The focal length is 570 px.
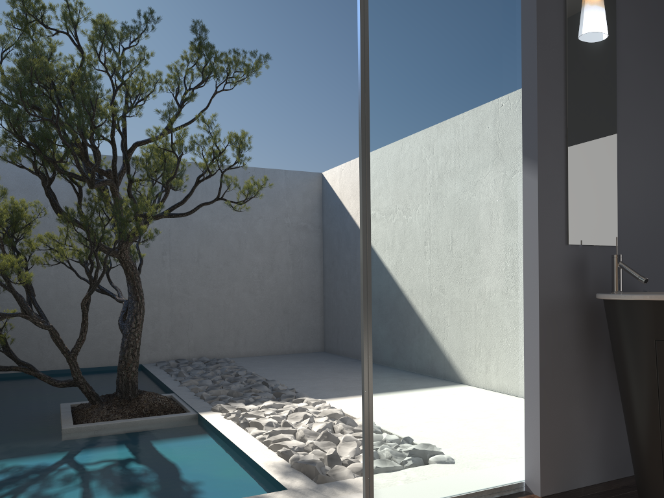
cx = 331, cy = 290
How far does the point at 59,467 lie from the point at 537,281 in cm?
293

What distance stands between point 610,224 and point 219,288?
6014mm

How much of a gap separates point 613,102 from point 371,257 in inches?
62.5

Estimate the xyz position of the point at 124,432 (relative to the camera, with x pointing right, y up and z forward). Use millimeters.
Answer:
(-1538, -1056, 4257)

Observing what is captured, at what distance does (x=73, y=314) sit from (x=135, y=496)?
4960 millimetres

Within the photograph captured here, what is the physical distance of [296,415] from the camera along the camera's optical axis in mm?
4426

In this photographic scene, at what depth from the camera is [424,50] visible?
8.46ft

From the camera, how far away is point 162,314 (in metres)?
7.79

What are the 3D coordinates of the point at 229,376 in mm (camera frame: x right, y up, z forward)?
(-1145, -956, 6387)

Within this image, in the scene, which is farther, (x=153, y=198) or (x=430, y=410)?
(x=153, y=198)

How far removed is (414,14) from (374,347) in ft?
4.89

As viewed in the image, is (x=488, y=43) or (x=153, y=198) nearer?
(x=488, y=43)

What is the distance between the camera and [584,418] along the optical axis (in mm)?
2874

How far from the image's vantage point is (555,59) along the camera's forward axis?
2775 mm

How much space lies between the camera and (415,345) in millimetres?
2566

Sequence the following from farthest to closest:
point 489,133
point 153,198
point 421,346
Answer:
point 153,198, point 489,133, point 421,346

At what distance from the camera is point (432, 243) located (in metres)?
2.60

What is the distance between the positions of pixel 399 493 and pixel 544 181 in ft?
5.26

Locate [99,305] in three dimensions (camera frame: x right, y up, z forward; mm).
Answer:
(-3013, -188, 7433)

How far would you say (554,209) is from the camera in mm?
2776

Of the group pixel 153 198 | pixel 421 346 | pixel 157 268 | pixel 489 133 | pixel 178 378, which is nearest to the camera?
pixel 421 346

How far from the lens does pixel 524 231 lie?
9.23ft
